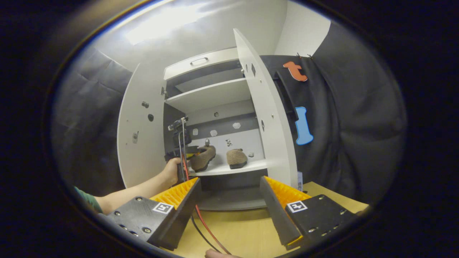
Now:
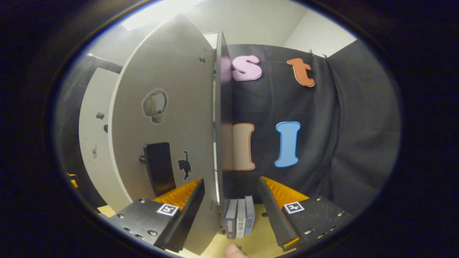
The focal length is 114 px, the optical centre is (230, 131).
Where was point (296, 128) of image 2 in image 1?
[303, 111]
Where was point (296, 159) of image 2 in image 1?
[311, 137]
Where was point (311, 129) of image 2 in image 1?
[314, 111]
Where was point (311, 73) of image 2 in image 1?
[302, 71]
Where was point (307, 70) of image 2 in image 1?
[299, 69]
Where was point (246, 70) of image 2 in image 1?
hidden
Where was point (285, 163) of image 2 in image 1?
[304, 141]
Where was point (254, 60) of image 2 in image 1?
hidden
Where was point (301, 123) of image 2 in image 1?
[306, 107]
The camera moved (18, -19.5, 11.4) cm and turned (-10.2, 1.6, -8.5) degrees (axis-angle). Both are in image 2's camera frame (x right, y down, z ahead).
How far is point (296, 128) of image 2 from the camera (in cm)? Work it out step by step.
Match in image 1: (303, 111)
Lens distortion: too large to triangulate
Depth by eye: about 60.9 cm
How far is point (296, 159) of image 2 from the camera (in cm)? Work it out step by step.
Match in image 1: (311, 137)
Lens distortion: too large to triangulate
Depth by eye: about 62.0 cm
